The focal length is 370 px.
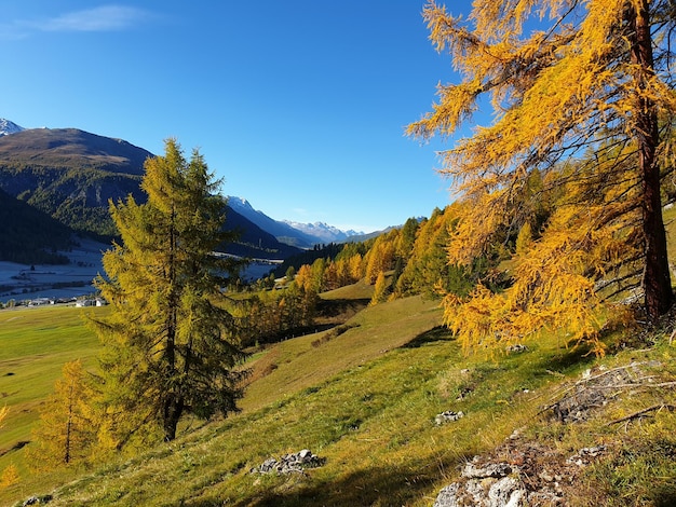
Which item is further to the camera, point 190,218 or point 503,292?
point 190,218

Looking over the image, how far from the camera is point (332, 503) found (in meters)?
7.28

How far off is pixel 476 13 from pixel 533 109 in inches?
198

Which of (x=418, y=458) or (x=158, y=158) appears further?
(x=158, y=158)

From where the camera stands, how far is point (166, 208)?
18.8m

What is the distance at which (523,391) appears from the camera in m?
11.2

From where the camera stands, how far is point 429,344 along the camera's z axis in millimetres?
28375

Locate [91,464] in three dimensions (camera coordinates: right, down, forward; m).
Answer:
(-15.01, 12.84, 22.42)

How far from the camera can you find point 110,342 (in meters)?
18.4

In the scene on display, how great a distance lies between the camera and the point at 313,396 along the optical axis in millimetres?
19875

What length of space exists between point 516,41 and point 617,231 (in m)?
5.70

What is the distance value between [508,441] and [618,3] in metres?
8.62

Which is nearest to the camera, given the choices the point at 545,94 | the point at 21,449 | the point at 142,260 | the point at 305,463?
the point at 545,94

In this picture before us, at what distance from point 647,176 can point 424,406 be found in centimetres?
958

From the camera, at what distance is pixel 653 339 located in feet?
28.2

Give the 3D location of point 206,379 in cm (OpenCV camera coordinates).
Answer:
(-691, 662, 1941)

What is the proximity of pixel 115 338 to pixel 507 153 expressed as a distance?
1895 cm

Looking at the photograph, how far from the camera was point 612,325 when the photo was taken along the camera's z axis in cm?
1052

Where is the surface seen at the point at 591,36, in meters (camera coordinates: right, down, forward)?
(5.39, -4.63, 7.85)

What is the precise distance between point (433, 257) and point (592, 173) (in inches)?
2095

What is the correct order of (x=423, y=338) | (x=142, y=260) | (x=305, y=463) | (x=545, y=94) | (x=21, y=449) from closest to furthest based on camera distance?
(x=545, y=94)
(x=305, y=463)
(x=142, y=260)
(x=423, y=338)
(x=21, y=449)

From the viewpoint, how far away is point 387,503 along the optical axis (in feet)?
21.0

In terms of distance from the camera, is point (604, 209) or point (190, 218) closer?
point (604, 209)
